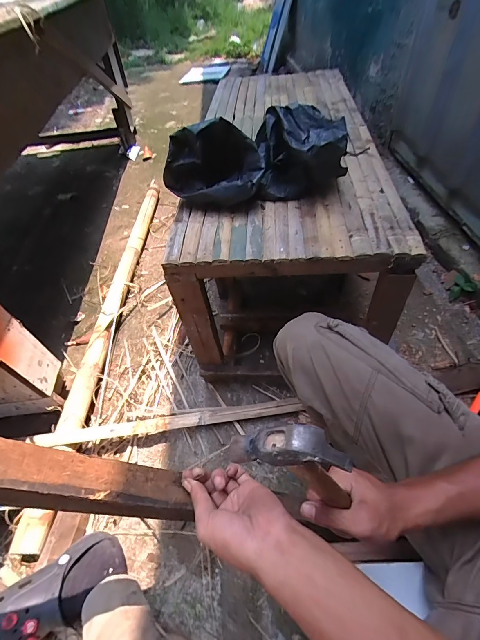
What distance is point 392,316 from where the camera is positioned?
641 millimetres

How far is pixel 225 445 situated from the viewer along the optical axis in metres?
0.771

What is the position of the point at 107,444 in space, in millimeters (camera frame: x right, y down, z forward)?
(-342, 320, 800)

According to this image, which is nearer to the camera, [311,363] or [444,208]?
[311,363]

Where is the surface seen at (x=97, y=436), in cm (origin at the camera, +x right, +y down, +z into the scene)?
(-35.0, 28.6, 76.0)

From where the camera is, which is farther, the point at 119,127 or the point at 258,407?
the point at 119,127

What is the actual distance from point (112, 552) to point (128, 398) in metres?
0.357

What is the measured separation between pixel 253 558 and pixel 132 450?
2.008ft

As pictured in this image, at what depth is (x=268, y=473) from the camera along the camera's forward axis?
736 millimetres

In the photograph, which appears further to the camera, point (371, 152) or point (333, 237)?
point (371, 152)

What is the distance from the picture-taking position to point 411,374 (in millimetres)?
426

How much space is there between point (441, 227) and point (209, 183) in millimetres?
948

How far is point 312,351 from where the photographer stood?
44.6cm

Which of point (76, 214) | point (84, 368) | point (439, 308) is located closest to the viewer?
point (84, 368)

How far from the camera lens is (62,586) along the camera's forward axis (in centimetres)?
54.4

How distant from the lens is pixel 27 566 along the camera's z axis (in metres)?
0.666

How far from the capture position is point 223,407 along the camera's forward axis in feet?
2.683

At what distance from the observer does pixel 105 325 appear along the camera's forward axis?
3.241ft

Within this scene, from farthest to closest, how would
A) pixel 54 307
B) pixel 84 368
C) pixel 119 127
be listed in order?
1. pixel 119 127
2. pixel 54 307
3. pixel 84 368

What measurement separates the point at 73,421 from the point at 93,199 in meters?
1.303

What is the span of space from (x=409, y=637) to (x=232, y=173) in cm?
66.6

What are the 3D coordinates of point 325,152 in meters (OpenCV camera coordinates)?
(0.157, -0.308, 0.569)

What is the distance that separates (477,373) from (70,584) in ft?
3.248
